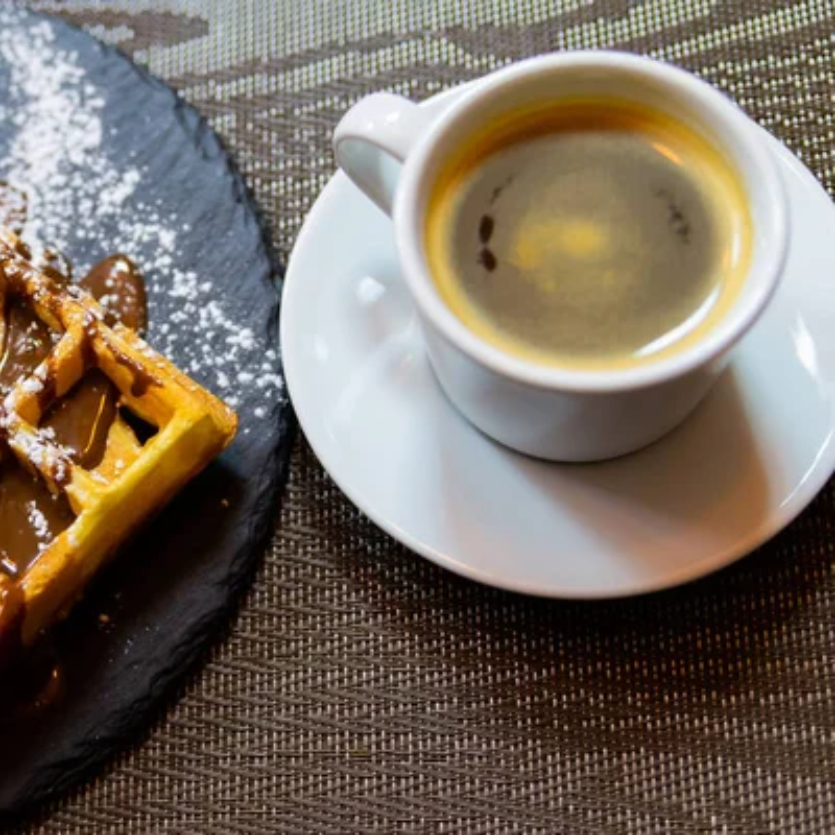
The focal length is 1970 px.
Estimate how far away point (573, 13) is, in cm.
51.3
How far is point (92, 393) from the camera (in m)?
0.460
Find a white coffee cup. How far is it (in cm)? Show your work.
Location: (522, 383)
Edge pixels: (460, 94), (677, 424)
Size in the image = sqrt((677 - 460)^2 + (424 - 94)^2) = 395 px
Physical size: about 8.2 cm
Depth = focal length * physical size / size in the image = 1970 * 8.2 / 395 = 40.9 cm
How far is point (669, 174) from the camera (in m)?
0.416
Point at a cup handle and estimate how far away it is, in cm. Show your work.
Location: (376, 142)
Edge pixels: (366, 195), (389, 92)
Size in the image = sqrt((389 - 366)^2 + (195 - 92)^2) = 106 px
Physical size: about 2.2 cm
Depth = focal length * physical size / size in the image = 1970 * 2.2 / 106 = 40.9 cm
